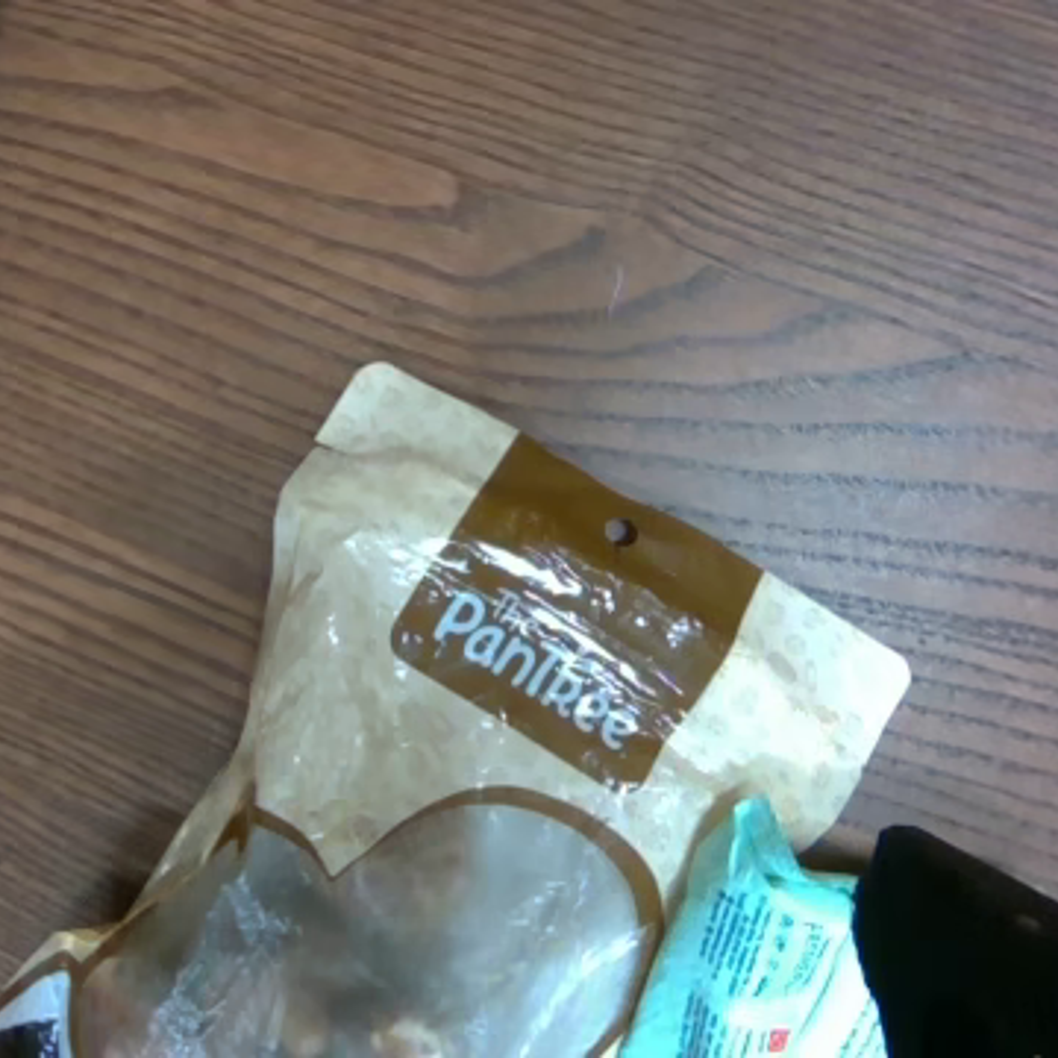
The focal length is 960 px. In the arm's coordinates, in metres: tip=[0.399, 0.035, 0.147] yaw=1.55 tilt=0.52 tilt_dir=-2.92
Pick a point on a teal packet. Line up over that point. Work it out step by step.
Teal packet: pixel (756, 988)
Going straight down, the gripper lands at: (465, 700)
Gap right in the picture: about 0.063 m
Gap up in the picture: about -0.060 m
Picture right, in the arm's axes = (cos(yaw), sin(yaw)) = (cos(1.55), sin(1.55)) = (0.021, 1.000)
Picture up, in the arm's axes = (-sin(yaw), cos(yaw)) = (-1.000, 0.021)
Move = gap right * picture right + gap up * picture up = 0.063 * (0.021, 1.000) + (-0.060) * (-1.000, 0.021) = (0.061, 0.062) m
New position = tip + move = (0.399, 0.035) + (0.061, 0.062) = (0.460, 0.097) m
Distance to move = sqrt(0.061^2 + 0.062^2) = 0.087 m
Lined up before the move (within 0.02 m)? 0.087 >= 0.02, so no
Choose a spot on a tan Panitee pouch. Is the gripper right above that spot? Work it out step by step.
Tan Panitee pouch: pixel (548, 677)
Going straight down, the gripper lands at: (465, 700)
Gap right in the picture: about 0.019 m
Gap up in the picture: about 0.005 m
Picture right, in the arm's axes = (cos(yaw), sin(yaw)) = (cos(1.55), sin(1.55)) = (0.021, 1.000)
Picture up, in the arm's axes = (-sin(yaw), cos(yaw)) = (-1.000, 0.021)
Move = gap right * picture right + gap up * picture up = 0.019 * (0.021, 1.000) + 0.005 * (-1.000, 0.021) = (-0.005, 0.019) m
New position = tip + move = (0.399, 0.035) + (-0.005, 0.019) = (0.394, 0.054) m
Distance to move = sqrt((-0.005)^2 + 0.019^2) = 0.01965 m
Lined up (within 0.02 m)? 0.01965 < 0.02, so yes
